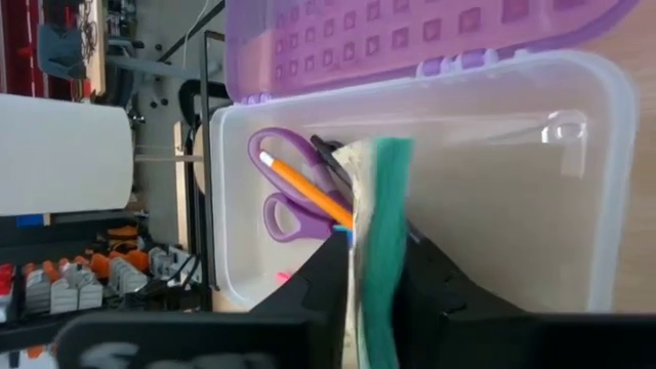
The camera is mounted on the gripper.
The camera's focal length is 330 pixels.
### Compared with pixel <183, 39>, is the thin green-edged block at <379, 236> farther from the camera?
nope

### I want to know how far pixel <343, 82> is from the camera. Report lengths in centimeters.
About 17.9 cm from the camera.

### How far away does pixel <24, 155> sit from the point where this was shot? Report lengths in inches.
That's 15.6 in.

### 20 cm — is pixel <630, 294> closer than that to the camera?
yep

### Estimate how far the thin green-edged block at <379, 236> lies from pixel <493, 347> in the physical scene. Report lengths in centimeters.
About 3.6 cm apart.

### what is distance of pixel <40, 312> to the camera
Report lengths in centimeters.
The depth is 219.9 cm.

